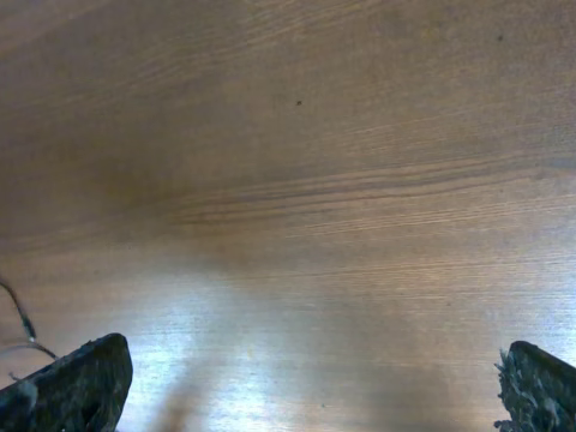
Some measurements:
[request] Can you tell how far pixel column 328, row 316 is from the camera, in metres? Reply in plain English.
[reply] Measured from the camera, pixel column 328, row 316 is 0.427 m away.
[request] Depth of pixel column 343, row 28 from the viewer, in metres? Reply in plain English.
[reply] The distance from the camera to pixel column 343, row 28 is 0.356 m.
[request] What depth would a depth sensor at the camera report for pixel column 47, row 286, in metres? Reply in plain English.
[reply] As far as I can tell, pixel column 47, row 286 is 0.612 m from the camera.
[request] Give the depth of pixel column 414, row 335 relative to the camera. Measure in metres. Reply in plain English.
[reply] The range from the camera to pixel column 414, row 335 is 0.391 m.
